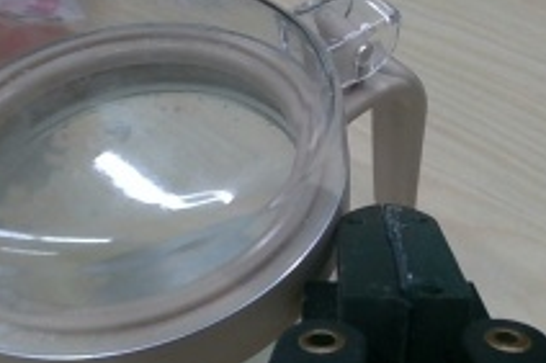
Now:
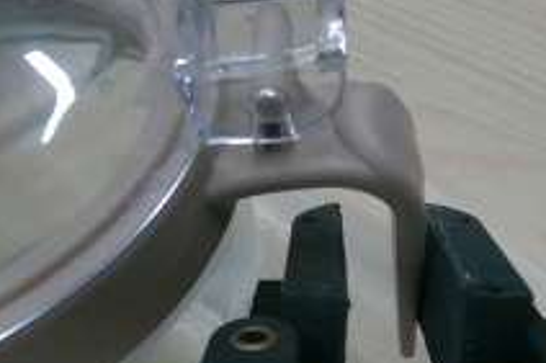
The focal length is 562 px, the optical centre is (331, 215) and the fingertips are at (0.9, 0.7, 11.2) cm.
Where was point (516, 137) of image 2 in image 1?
[497, 208]
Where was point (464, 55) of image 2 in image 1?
[454, 128]
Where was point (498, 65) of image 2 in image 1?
[483, 139]
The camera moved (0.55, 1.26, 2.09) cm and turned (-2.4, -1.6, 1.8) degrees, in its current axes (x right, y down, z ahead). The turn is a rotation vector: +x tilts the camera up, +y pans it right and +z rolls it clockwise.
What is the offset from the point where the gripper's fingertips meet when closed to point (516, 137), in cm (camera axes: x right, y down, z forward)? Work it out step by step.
Match in image 1: (497, 208)
Lens distortion: small
Without the rotation = (497, 208) rotated by (2.4, 1.6, -1.8) degrees = (514, 179)
Shift in y = 179 − 137 = 42 px
Pixels from centre = 179 − 215 = -36 px
Depth = (focal length × move down − pixels from centre × move ahead) ÷ shift = (562 × 1.26 − (-36) × 2.09) ÷ 42 = (708.12 − (-75.24)) ÷ 42 = 783.36 ÷ 42 = 18.7 cm
Right of the camera = (x − centre x) × depth ÷ focal length = (516 − 331) × 18.7 ÷ 562 = 6.2 cm
Down from the camera = (y − centre y) × depth ÷ focal length = (137 − 215) × 18.7 ÷ 562 = -2.6 cm
Offset = (right, down, depth) − fingertips = (6.2, -2.6, 18.7) − (0.9, 0.7, 11.2) = (5.3, -3.3, 7.5) cm
Between the fingers? no
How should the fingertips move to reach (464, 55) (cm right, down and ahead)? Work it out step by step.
Match in image 1: (454, 128)
Lens distortion: small
Without the rotation = (454, 128) rotated by (2.4, 1.6, -1.8) degrees = (468, 99)
Shift in y = 99 − 55 = 44 px
Pixels from centre = 99 − 215 = -116 px
Depth = (focal length × move down − pixels from centre × move ahead) ÷ shift = (562 × 1.26 − (-116) × 2.09) ÷ 44 = (708.12 − (-242.44)) ÷ 44 = 950.56 ÷ 44 = 21.6 cm
Right of the camera = (x − centre x) × depth ÷ focal length = (464 − 331) × 21.6 ÷ 562 = 5.1 cm
Down from the camera = (y − centre y) × depth ÷ focal length = (55 − 215) × 21.6 ÷ 562 = -6.1 cm
Offset = (right, down, depth) − fingertips = (5.1, -6.1, 21.6) − (0.9, 0.7, 11.2) = (4.2, -6.8, 10.4) cm
Between the fingers? no
